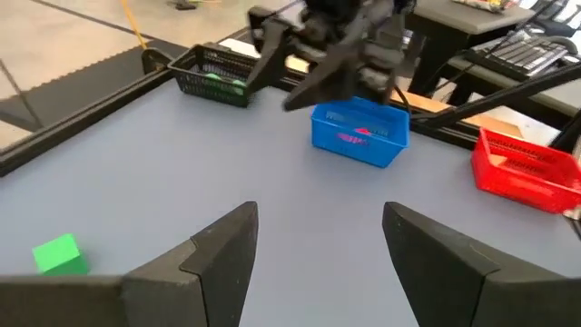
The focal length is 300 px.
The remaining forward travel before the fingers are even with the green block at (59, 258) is 4.4 inches.
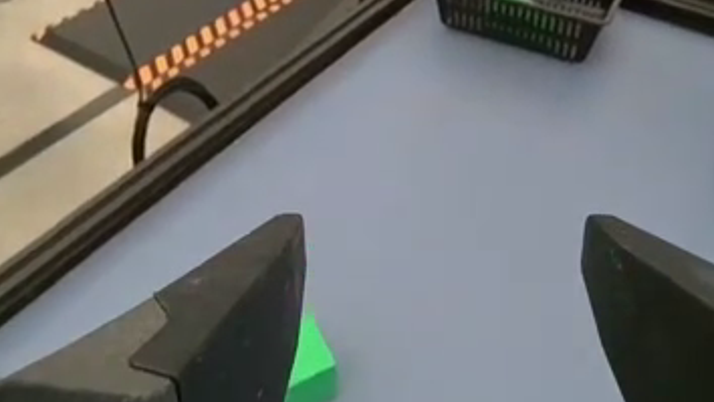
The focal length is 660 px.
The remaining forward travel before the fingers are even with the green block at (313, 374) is 6.0 inches.
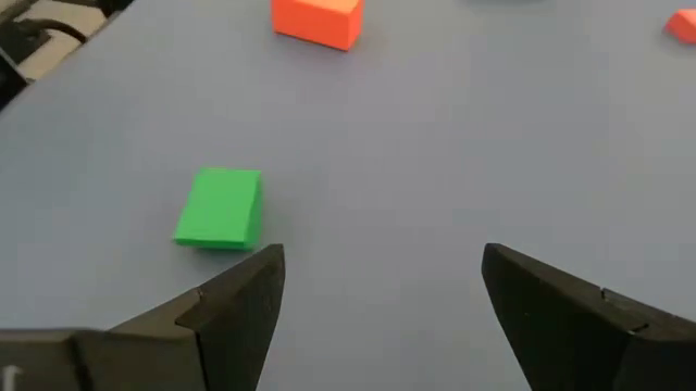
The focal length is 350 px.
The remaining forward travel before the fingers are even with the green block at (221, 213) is 1.7 inches.
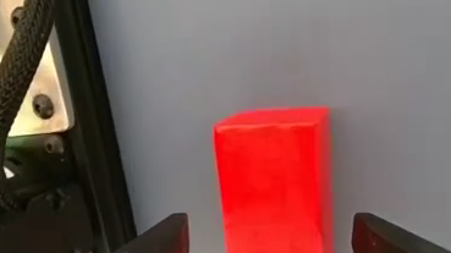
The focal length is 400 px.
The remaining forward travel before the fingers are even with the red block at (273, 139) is 0.4 inches.
